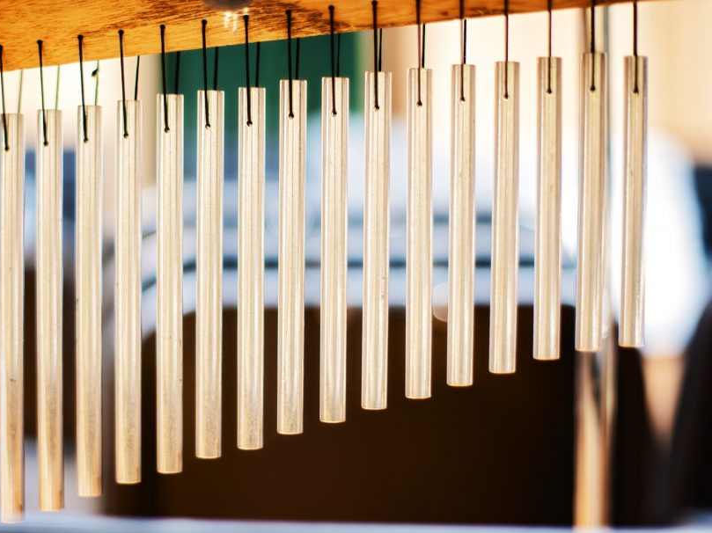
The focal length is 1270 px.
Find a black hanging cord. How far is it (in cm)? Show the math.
Pixel: (205, 72)
Endpoints: (202, 20), (207, 127)
Size in pixels = √((207 - 202)² + (127 - 20)²) = 107 px
Real size ≈ 4.2 cm
Distance from the camera = focal length × real size / size in pixels = 1270 × 4.2 / 107 = 49.9 cm
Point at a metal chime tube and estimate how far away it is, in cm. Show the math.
Pixel: (9, 322)
Endpoints: (9, 113), (9, 521)
Size in pixels = 521 - 113 = 408 px
Real size ≈ 16.0 cm
Distance from the camera = focal length × real size / size in pixels = 1270 × 16.0 / 408 = 49.8 cm
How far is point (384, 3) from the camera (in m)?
0.474
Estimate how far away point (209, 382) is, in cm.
49.7
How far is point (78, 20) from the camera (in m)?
0.481
